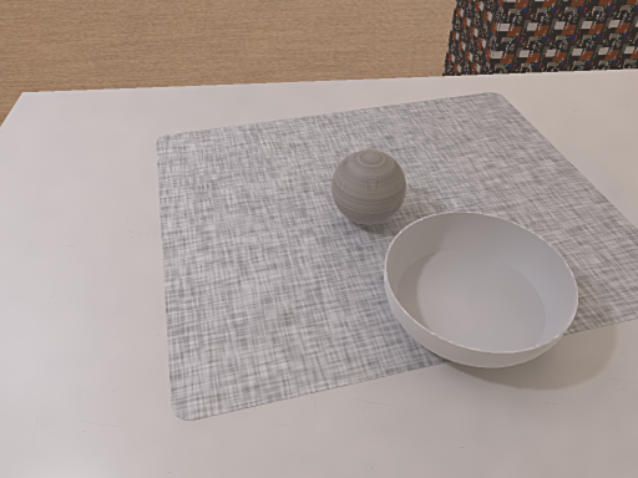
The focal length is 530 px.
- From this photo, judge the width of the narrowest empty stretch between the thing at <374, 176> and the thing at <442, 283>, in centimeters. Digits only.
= 2.7
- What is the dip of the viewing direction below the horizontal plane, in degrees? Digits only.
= 44
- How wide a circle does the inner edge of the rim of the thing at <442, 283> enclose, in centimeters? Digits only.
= 13.7
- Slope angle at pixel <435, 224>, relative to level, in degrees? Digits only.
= 83
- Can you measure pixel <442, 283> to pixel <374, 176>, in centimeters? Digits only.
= 10.4
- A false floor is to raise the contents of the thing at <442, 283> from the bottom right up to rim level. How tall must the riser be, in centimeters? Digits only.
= 3.4
